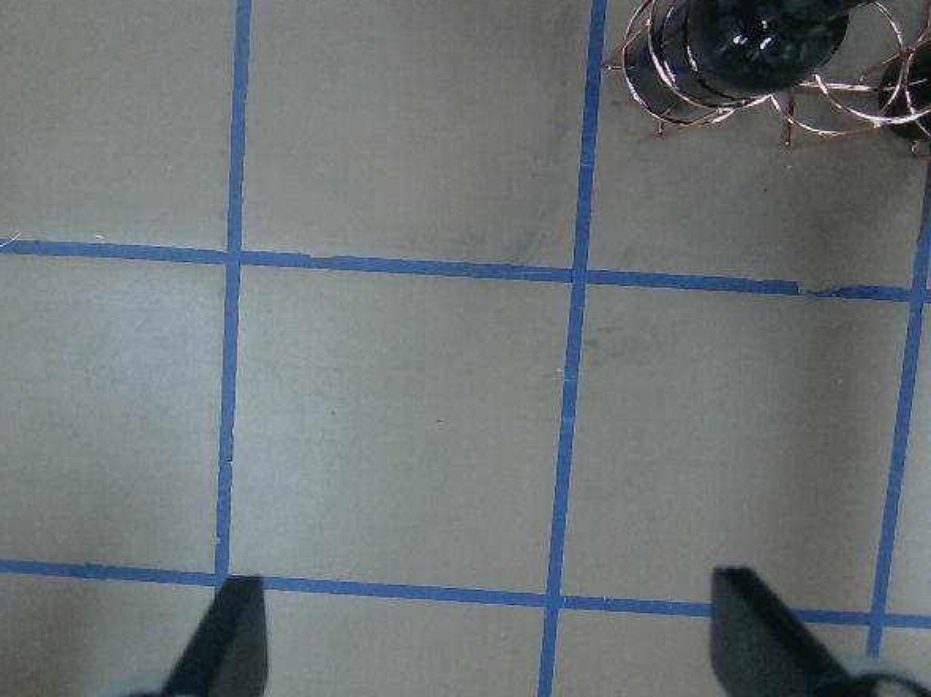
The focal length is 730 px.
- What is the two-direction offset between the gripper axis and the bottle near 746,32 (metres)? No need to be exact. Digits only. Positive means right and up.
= [0.13, 0.17]
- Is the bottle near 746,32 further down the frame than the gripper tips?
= no
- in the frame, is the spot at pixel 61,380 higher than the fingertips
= yes
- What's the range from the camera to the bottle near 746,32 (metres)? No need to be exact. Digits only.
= 0.33
